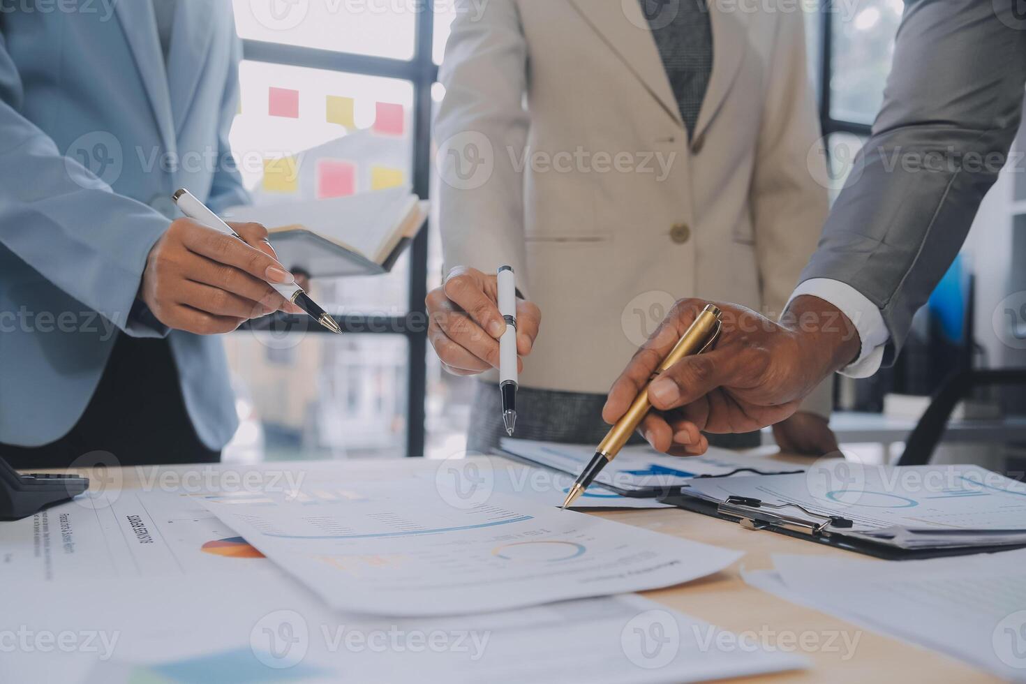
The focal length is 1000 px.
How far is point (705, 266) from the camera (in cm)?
97.1
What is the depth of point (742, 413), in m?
0.703
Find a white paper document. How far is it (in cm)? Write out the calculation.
Location: (454, 548)
Opposite edges: (204, 502), (729, 564)
Size in pixels = sqrt((729 - 204)**2 + (564 - 502)**2) = 529 px
Physical size ~ 26.8 cm
Distance from the camera = focal length * physical size / size in pixels = 1000 * 26.8 / 529 = 50.7 cm
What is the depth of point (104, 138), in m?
0.830
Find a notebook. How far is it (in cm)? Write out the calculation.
Location: (340, 231)
Opposite edges: (226, 218), (423, 225)
Size in pixels = sqrt((423 - 226)**2 + (225 - 218)**2) = 197 px
Physical size ~ 17.0 cm
Distance from the camera = focal length * physical size / size in pixels = 1000 * 17.0 / 197 = 86.3 cm
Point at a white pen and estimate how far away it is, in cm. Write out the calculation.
Location: (507, 345)
Opposite edges: (507, 266), (511, 436)
Size in pixels = sqrt((511 - 507)**2 + (436 - 266)**2) = 170 px
Physical size ~ 11.7 cm
Distance from the camera = focal length * physical size / size in pixels = 1000 * 11.7 / 170 = 68.8 cm
